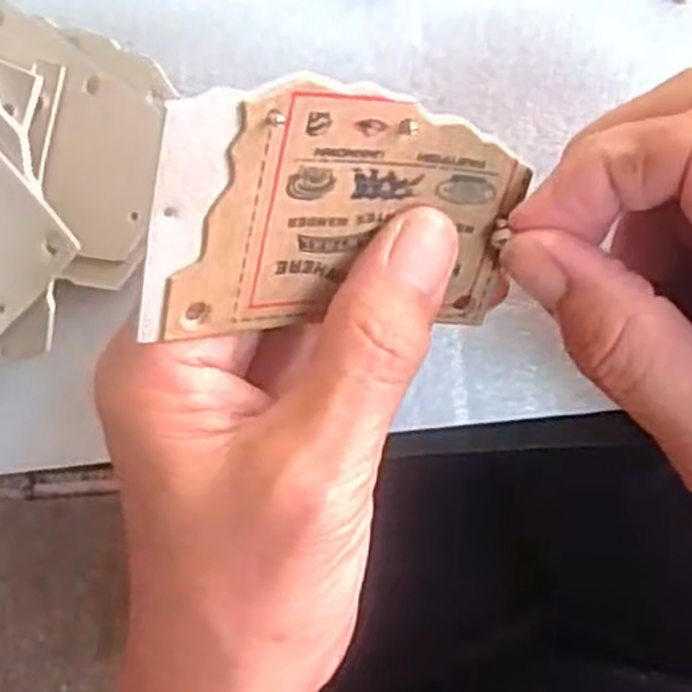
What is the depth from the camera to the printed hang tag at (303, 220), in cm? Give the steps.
Opposite edges: (150, 213), (528, 191)
Physical size across the line of sight ≈ 7.9 cm
Size in pixels = √((528 − 150)² + (213 − 191)²) = 379 px
Focal length ≈ 920 px
Distance from the camera = focal length × physical size ÷ size in pixels = 920 × 7.9 ÷ 379 = 19.2 cm
